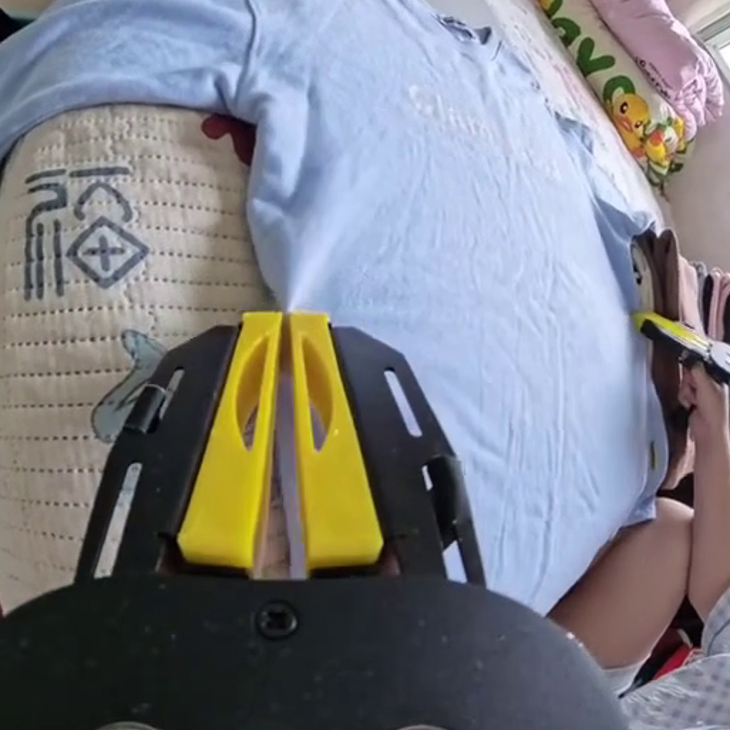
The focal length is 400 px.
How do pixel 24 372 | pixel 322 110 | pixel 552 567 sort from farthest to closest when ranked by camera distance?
pixel 552 567 → pixel 322 110 → pixel 24 372

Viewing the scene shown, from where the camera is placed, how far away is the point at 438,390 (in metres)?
0.233

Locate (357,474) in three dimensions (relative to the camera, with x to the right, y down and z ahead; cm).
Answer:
(-0.1, 2.2, 7.8)

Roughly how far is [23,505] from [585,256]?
1.814 ft

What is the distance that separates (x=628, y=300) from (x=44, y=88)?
704 millimetres

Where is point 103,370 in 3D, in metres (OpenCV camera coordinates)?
(-0.108, 0.005, 0.142)

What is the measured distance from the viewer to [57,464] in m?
0.130

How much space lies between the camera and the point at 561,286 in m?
0.372

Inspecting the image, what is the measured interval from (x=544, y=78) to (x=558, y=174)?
367mm

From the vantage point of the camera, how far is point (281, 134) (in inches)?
7.65

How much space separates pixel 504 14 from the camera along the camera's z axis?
0.646 meters

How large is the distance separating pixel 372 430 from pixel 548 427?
26.7 centimetres

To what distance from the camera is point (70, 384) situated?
13.7cm

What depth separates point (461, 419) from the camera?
0.241 metres

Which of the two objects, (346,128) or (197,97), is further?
(346,128)

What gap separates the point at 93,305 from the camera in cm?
14.4

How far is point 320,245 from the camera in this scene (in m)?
0.201

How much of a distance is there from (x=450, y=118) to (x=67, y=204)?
1.048 ft

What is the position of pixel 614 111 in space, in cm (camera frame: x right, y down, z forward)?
(86.1, -76.6, 101.3)

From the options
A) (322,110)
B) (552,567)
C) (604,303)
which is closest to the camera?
(322,110)

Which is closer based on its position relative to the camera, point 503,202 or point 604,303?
point 503,202

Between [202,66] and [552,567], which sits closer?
[202,66]

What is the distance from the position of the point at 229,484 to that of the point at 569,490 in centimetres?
33.0
